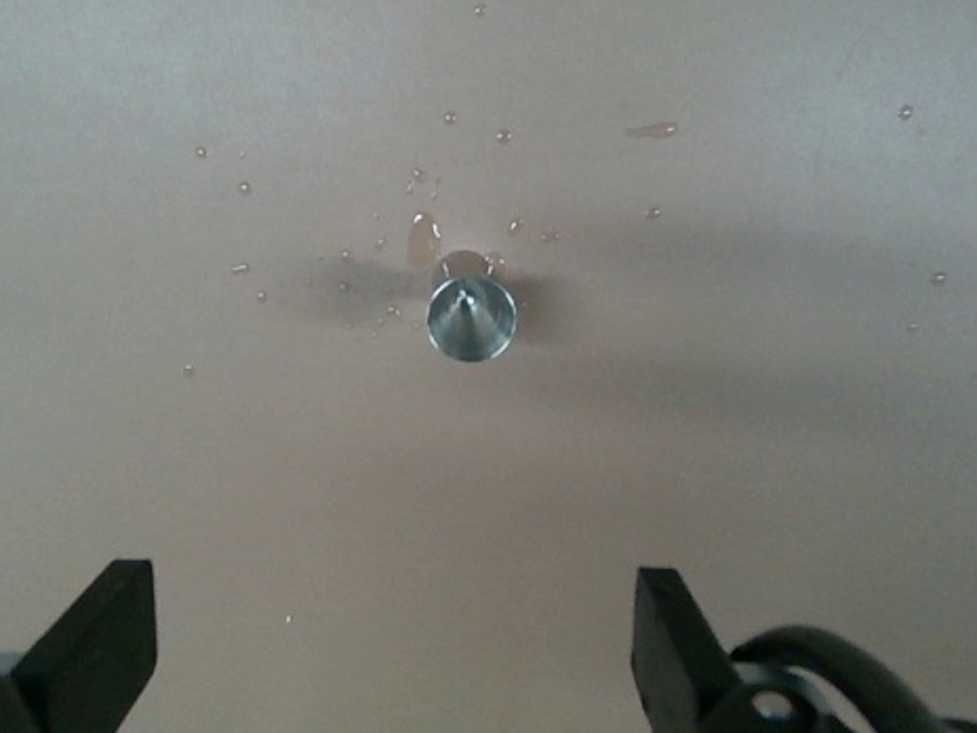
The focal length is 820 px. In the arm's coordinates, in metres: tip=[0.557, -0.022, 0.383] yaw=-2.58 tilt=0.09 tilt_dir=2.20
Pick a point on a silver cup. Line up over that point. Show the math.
Silver cup: pixel (470, 317)
Spot straight below the gripper: (428, 291)
Offset right in the picture: about 0.026 m
Offset up in the picture: about 0.005 m, after correcting for the viewing angle (in raw pixels, the point is below the landing spot)
Picture right, in the arm's axes = (cos(yaw), sin(yaw)) = (cos(-2.58), sin(-2.58)) = (-0.846, -0.533)
Picture up, in the arm's axes = (-sin(yaw), cos(yaw)) = (0.533, -0.846)
Move = offset right * picture right + offset up * picture up = 0.026 * (-0.846, -0.533) + 0.005 * (0.533, -0.846) = (-0.019, -0.018) m
Target = tip + move = (0.557, -0.022) + (-0.019, -0.018) = (0.538, -0.040) m
Distance to move = sqrt((-0.019)^2 + (-0.018)^2) = 0.026 m
Lined up before moving (within 0.02 m)? 0.026 >= 0.02, so no
